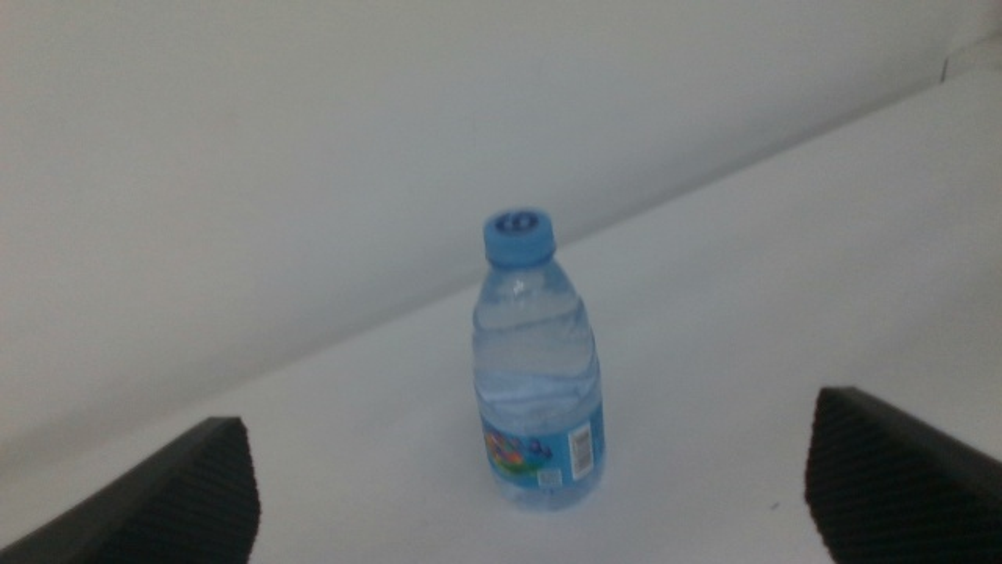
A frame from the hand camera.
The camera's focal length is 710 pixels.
the bottle seen at <537, 368> camera distance (inches)	13
